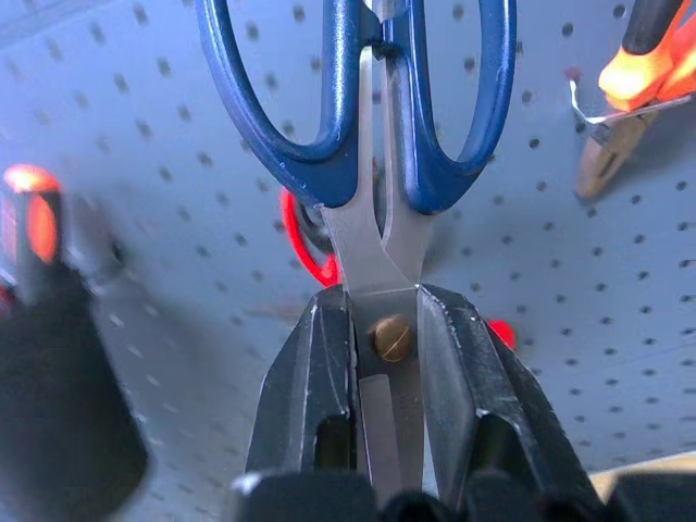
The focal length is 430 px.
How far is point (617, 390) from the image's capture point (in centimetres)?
28.5

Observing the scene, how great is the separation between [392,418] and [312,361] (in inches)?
1.48

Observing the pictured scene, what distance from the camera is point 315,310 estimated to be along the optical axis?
8.5cm

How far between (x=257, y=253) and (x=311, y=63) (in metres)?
0.108

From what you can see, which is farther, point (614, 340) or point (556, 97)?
point (614, 340)

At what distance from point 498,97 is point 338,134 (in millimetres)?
41

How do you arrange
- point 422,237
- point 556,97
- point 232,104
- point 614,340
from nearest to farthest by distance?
point 232,104
point 422,237
point 556,97
point 614,340

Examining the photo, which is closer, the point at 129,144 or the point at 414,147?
the point at 414,147

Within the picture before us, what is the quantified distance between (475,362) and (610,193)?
0.208m

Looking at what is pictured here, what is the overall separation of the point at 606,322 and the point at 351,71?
0.251 meters

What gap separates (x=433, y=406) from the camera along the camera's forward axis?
8.4 centimetres

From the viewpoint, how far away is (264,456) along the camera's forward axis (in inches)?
2.33

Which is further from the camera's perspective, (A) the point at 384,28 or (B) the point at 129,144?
(B) the point at 129,144

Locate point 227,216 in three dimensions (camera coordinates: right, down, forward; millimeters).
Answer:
(-68, -26, 243)

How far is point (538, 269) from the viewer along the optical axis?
25.1 centimetres

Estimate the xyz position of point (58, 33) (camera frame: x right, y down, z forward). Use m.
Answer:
(-0.145, -0.115, 0.211)

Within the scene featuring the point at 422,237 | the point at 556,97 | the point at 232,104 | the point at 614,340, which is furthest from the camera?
the point at 614,340

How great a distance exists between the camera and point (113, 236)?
0.246 metres

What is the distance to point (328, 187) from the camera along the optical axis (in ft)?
0.285

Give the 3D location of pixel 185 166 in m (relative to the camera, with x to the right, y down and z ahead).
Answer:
(-0.089, -0.053, 0.234)

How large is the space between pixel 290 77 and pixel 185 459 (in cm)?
28.8

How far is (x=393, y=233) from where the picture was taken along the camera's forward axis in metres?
0.096

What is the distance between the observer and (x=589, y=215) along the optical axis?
237 millimetres
